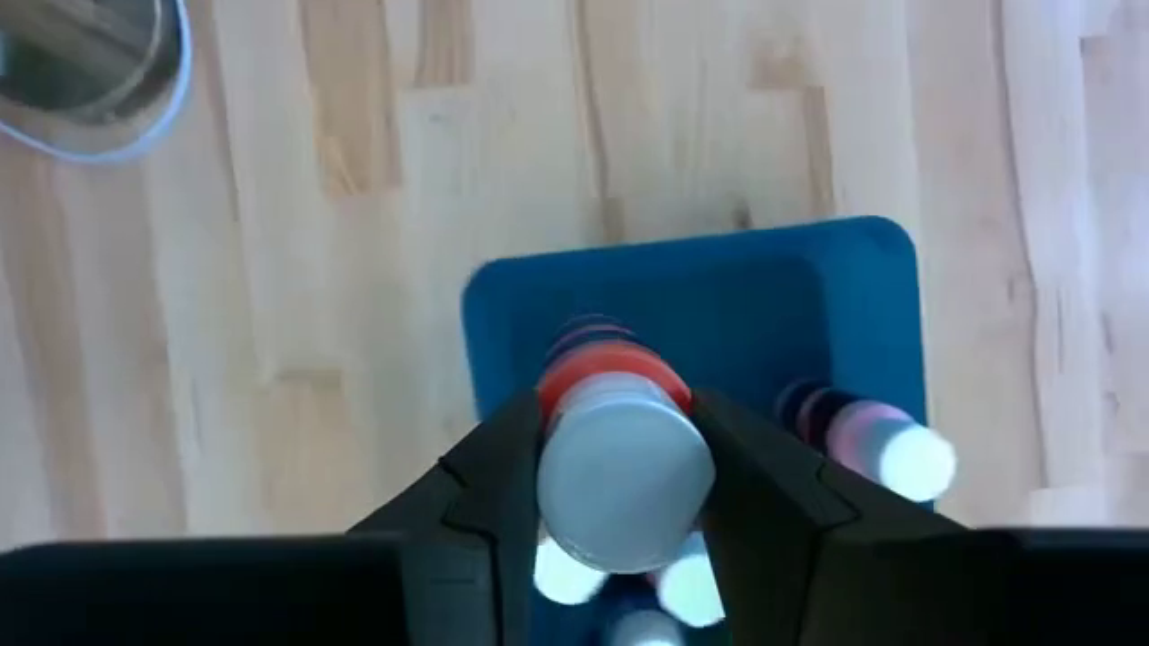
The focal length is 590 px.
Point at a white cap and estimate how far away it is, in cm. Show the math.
Location: (623, 463)
Edge pixels: (584, 562), (657, 396)
Span in the image = √((657 - 584)² + (562 - 396)²) = 181 px
Real span ≈ 2.7 cm
Depth = focal length · real span / span in the image = 590 · 2.7 / 181 = 8.8 cm
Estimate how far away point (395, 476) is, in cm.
30.6
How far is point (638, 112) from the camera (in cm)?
29.7
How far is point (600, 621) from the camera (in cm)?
30.7
